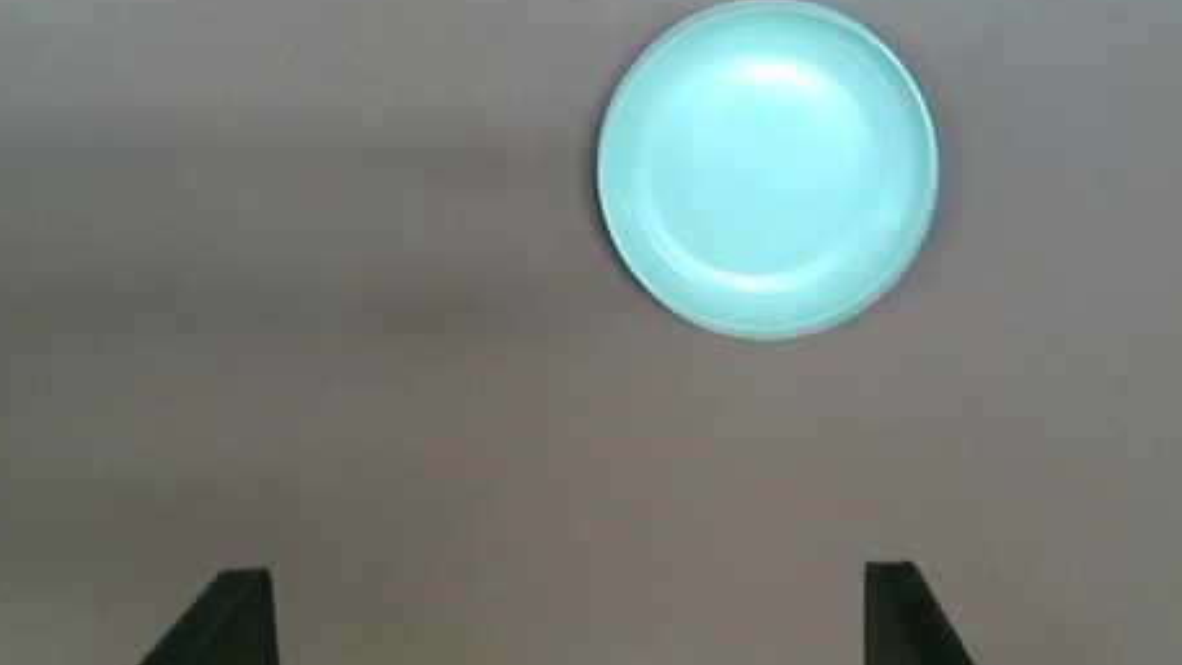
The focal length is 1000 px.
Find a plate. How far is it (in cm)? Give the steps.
Location: (766, 151)
Endpoints: (598, 168), (937, 168)
Span in pixels = 937 − 598 = 339 px
Actual span ≈ 20.3 cm
Distance = focal length × actual span / span in pixels = 1000 × 20.3 / 339 = 59.9 cm
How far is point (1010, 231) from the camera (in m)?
0.621
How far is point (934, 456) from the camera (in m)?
0.652
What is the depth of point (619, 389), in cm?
64.5
